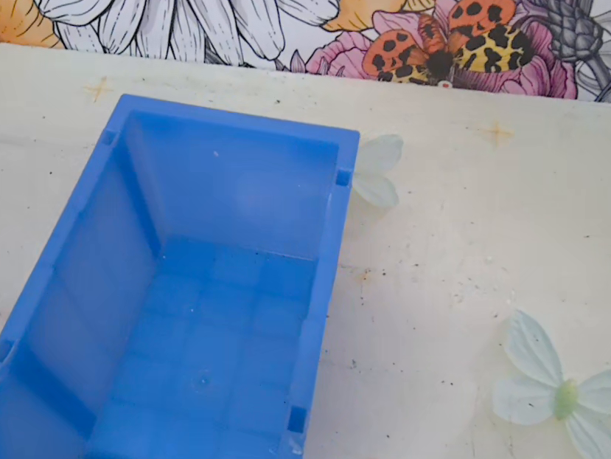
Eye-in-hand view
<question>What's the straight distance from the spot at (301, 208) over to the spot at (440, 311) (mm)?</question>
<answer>128</answer>
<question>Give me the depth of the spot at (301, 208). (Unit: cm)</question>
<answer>35.2</answer>
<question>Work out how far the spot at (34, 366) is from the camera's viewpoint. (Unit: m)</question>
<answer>0.236</answer>
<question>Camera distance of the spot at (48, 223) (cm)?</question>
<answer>40.6</answer>
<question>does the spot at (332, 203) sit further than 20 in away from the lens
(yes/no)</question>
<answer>No</answer>
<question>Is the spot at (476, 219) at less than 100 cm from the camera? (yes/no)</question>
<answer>Yes</answer>
